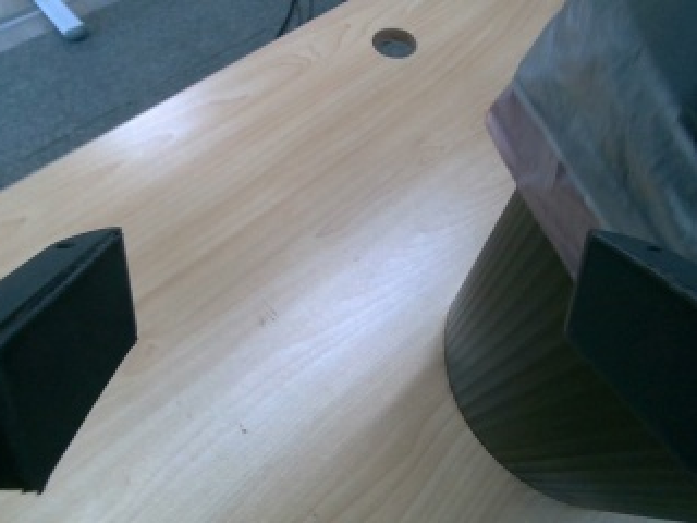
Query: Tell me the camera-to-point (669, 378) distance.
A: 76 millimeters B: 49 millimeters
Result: A
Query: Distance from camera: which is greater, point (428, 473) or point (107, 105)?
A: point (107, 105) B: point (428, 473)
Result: A
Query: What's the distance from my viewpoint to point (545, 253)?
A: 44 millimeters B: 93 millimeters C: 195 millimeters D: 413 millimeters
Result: C
